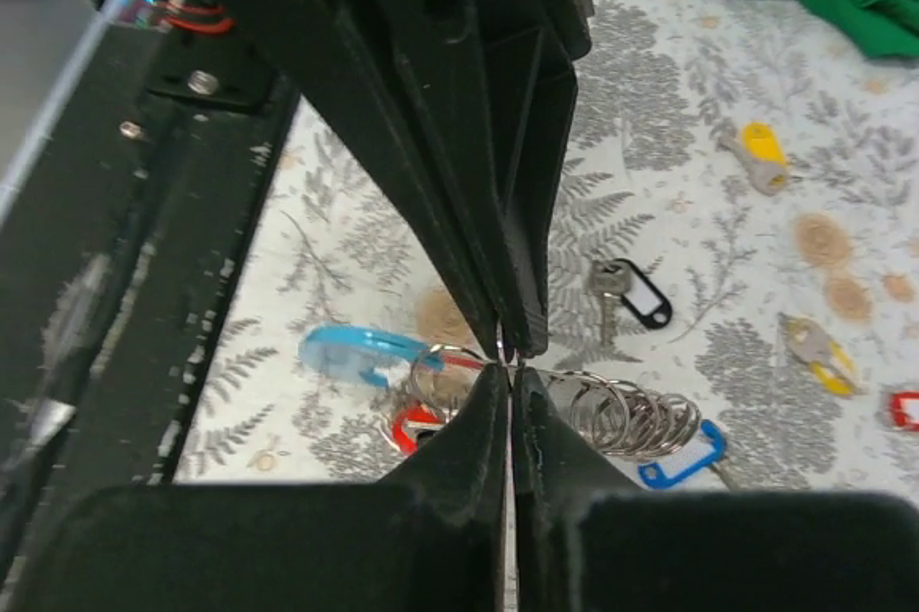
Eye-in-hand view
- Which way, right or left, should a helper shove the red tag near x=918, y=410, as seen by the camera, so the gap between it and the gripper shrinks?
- left
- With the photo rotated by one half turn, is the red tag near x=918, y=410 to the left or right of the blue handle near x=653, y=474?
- left
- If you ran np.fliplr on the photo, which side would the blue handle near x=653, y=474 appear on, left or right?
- left
